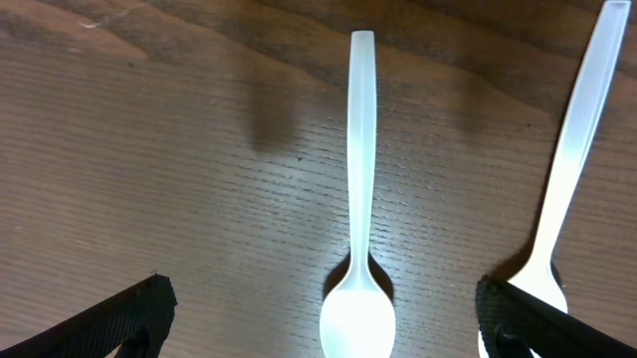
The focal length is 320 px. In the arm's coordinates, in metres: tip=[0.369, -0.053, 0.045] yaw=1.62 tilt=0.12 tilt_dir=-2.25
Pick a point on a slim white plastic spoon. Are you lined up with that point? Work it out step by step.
Slim white plastic spoon: at (359, 199)
Where the gripper would land: (329, 208)
Gap right in the picture ~ 0.013 m
Gap up in the picture ~ 0.005 m
Picture right, in the arm's axes = (cos(yaw), sin(yaw)) = (cos(1.62), sin(1.62)) = (-0.049, 0.999)
Picture up, in the arm's axes = (-sin(yaw), cos(yaw)) = (-0.999, -0.049)
Move = gap right * picture right + gap up * picture up = 0.013 * (-0.049, 0.999) + 0.005 * (-0.999, -0.049) = (-0.006, 0.013) m
New position = tip + move = (0.369, -0.053) + (-0.006, 0.013) = (0.363, -0.040) m
Distance to move = sqrt((-0.006)**2 + 0.013**2) = 0.014 m
Lined up (within 0.02 m)? 0.014 < 0.02, so yes
